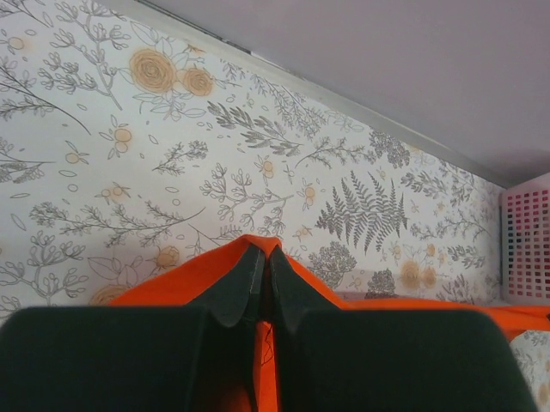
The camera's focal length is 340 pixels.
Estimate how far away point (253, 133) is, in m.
0.34
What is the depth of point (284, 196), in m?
0.35
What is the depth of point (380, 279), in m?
0.41
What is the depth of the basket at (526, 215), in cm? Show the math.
Actual size ≈ 19.2 cm
Edge pixels: (525, 183), (525, 304)
Apparent size = 304 - 183 = 121 px
Distance = focal length × actual size / apparent size = 340 × 19.2 / 121 = 54.0 cm
